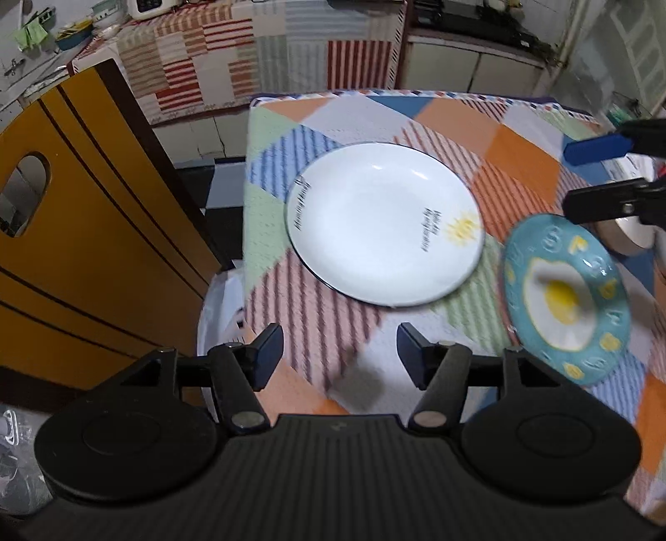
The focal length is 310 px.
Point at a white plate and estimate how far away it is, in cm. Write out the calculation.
Position in the image: (382, 222)
Opposite edges: (289, 193), (480, 254)
Apparent span = √((480 - 289)² + (254 - 193)²) = 201 px
Physical span ≈ 19.9 cm
Distance = focal length × physical span / apparent span = 310 × 19.9 / 201 = 30.7 cm
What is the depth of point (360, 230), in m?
0.32
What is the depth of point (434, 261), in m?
0.30
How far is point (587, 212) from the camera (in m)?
0.13
